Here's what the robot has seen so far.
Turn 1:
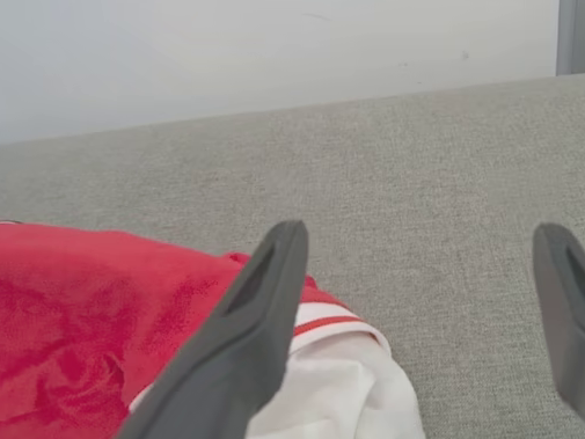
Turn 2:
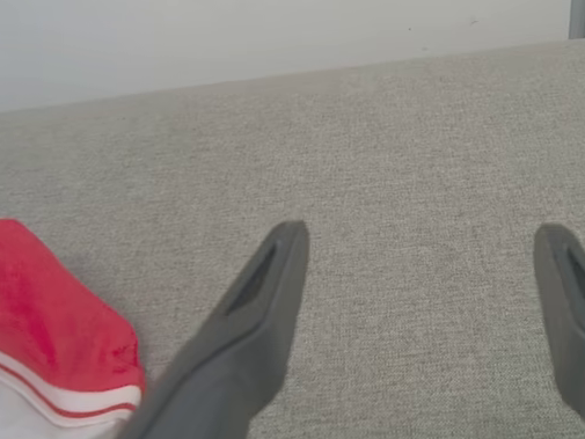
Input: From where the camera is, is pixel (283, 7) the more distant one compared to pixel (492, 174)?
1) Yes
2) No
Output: 1) Yes
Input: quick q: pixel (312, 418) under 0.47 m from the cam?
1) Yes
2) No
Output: 1) Yes
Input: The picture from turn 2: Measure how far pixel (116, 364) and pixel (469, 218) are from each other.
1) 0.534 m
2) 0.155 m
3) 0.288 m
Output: 2) 0.155 m
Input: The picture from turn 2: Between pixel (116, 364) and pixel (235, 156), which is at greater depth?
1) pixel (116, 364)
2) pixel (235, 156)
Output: 2) pixel (235, 156)
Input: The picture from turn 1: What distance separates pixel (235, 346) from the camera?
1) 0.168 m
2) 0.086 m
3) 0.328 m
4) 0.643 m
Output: 2) 0.086 m
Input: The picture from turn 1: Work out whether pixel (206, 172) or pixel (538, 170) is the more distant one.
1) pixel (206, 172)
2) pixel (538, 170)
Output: 1) pixel (206, 172)
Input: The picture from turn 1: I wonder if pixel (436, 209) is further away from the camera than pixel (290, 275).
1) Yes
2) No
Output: 1) Yes
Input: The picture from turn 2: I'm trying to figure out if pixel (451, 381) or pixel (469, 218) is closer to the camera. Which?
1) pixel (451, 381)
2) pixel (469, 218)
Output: 1) pixel (451, 381)
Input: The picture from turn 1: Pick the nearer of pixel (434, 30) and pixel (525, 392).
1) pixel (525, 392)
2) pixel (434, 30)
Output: 1) pixel (525, 392)
